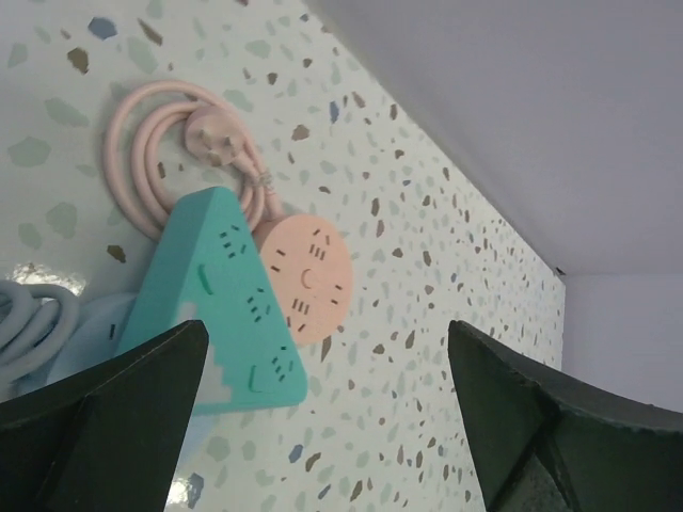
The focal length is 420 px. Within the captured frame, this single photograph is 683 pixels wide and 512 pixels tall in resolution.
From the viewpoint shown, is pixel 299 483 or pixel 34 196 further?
pixel 299 483

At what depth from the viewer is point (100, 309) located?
20.5 centimetres

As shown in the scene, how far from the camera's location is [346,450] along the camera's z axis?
382 millimetres

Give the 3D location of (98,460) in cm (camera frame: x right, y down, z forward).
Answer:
(-5.1, 4.1, 8.4)

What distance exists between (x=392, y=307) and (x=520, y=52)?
289 mm

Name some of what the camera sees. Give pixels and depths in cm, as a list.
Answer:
- teal strip (229,304): 22.8 cm
- plug (212,130): 26.4 cm
- pink socket (307,277): 31.5 cm

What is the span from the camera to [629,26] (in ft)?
1.186

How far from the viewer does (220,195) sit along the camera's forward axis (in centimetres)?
24.5

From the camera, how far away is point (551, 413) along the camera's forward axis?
0.074 meters

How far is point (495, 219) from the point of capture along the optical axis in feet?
2.205

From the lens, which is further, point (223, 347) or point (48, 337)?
point (223, 347)

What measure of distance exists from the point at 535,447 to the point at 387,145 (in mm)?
408

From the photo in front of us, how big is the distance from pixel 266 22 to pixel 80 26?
146 millimetres

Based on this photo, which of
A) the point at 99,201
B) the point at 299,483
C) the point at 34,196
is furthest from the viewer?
the point at 299,483

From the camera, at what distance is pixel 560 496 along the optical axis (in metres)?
0.071

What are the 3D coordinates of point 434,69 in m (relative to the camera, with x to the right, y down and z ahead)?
(0.095, -0.209, 0.455)

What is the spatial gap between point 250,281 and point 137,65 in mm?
152

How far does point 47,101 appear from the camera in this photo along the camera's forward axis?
22.0 centimetres
